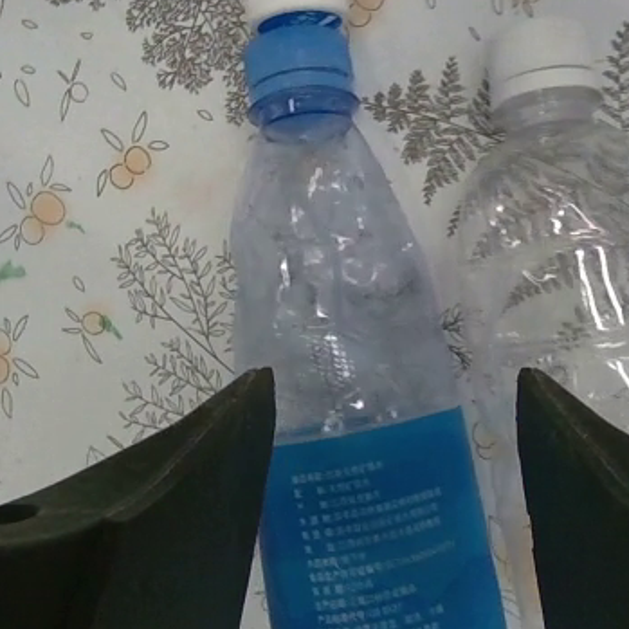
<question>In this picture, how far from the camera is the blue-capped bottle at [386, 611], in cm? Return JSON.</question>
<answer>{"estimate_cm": 17.0}</answer>
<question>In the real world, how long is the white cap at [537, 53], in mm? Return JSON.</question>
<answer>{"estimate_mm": 28}</answer>
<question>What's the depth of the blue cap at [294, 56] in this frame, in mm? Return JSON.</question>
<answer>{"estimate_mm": 195}</answer>
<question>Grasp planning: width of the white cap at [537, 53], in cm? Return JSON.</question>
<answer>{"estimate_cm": 2.0}</answer>
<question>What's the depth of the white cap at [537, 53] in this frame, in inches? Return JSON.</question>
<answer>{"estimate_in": 7.5}</answer>
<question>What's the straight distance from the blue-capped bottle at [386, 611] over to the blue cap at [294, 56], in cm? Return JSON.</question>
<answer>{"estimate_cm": 14.7}</answer>
